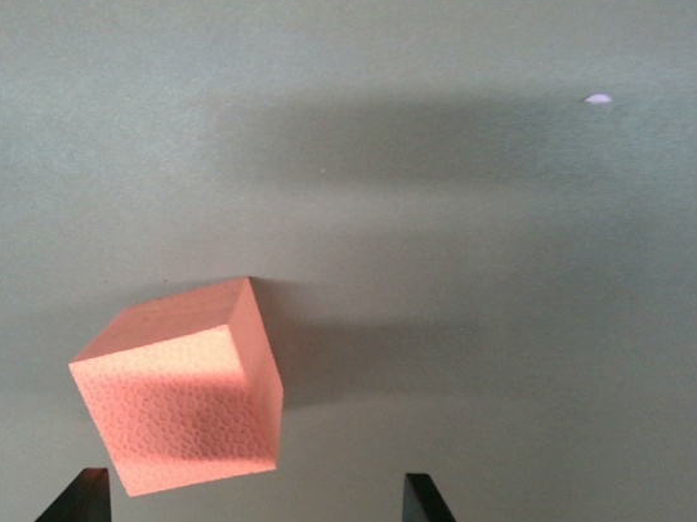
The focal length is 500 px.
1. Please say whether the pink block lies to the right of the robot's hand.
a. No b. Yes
a
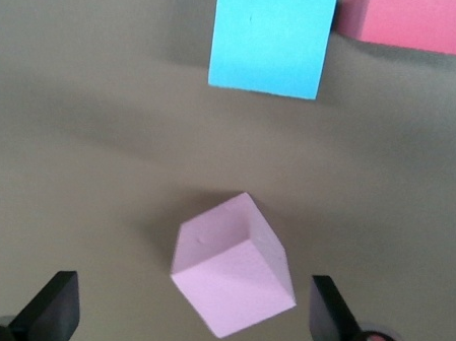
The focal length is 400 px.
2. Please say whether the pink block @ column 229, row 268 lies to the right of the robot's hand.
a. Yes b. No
a
